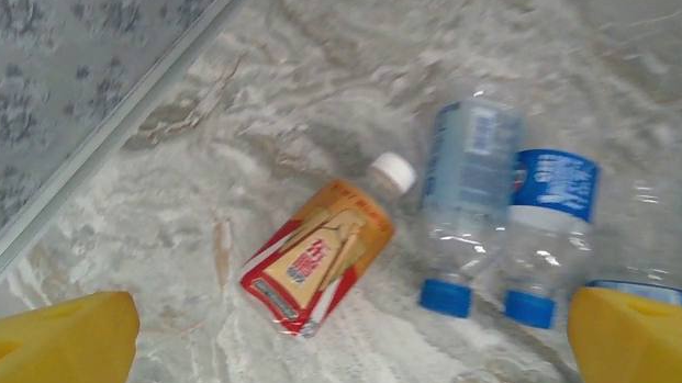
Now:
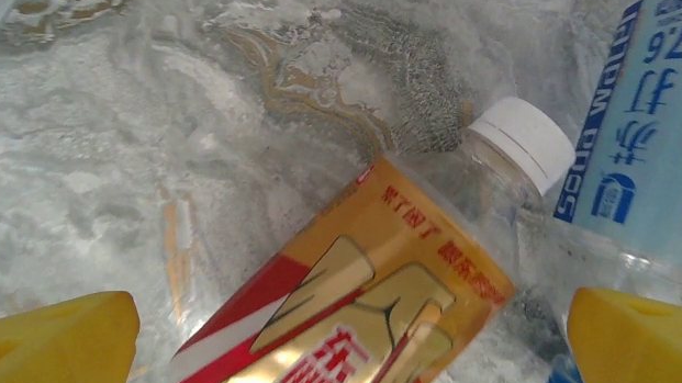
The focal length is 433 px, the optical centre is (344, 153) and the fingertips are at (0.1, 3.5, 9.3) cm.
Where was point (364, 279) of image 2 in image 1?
[326, 217]
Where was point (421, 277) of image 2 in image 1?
[350, 213]
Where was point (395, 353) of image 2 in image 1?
[342, 247]
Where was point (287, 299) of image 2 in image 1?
[293, 232]
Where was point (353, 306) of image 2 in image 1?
[322, 228]
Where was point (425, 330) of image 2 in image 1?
[354, 236]
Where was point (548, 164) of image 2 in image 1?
[403, 176]
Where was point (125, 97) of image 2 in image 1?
[195, 169]
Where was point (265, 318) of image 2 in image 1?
[284, 240]
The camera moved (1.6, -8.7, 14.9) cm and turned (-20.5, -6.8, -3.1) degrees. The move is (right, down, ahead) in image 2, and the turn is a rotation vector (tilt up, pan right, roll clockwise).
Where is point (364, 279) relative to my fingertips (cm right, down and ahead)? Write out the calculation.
Same point in image 1: (326, 217)
Lens distortion: small
Corrected for the turn = (326, 217) rotated by (20.5, 6.8, 3.1) degrees = (379, 60)
Parallax in y = 60 − 279 = -219 px
Pixels from centre = 60 − 153 = -93 px
Depth = (focal length × move down − pixels from centre × move ahead) / parallax = (433 × (-8.7) − (-93) × 14.9) / (-219) = (-3767.1 − (-1385.7)) / (-219) = -2381.4 / (-219) = 10.9 cm
Right of the camera = (x − centre x) × depth / focal length = (364 − 344) × 10.9 / 433 = 0.5 cm
Down from the camera = (y − centre y) × depth / focal length = (279 − 153) × 10.9 / 433 = 3.2 cm
From the fingertips = (right, down, depth) − fingertips = (0.5, 3.2, 10.9) − (0.1, 3.5, 9.3) = (0.4, -0.3, 1.6) cm
Between the fingers? no
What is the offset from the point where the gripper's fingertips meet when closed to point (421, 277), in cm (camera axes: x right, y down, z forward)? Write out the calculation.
Same point in image 1: (350, 213)
Lens distortion: small
Corrected for the turn = (350, 213) rotated by (20.5, 6.8, 3.1) degrees = (404, 58)
Parallax in y = 58 − 277 = -219 px
Pixels from centre = 58 − 153 = -95 px
Depth = (focal length × move down − pixels from centre × move ahead) / parallax = (433 × (-8.7) − (-95) × 14.9) / (-219) = (-3767.1 − (-1415.5)) / (-219) = -2351.6 / (-219) = 10.7 cm
Right of the camera = (x − centre x) × depth / focal length = (421 − 344) × 10.7 / 433 = 1.9 cm
Down from the camera = (y − centre y) × depth / focal length = (277 − 153) × 10.7 / 433 = 3.1 cm
From the fingertips = (right, down, depth) − fingertips = (1.9, 3.1, 10.7) − (0.1, 3.5, 9.3) = (1.8, -0.4, 1.4) cm
Between the fingers? maybe
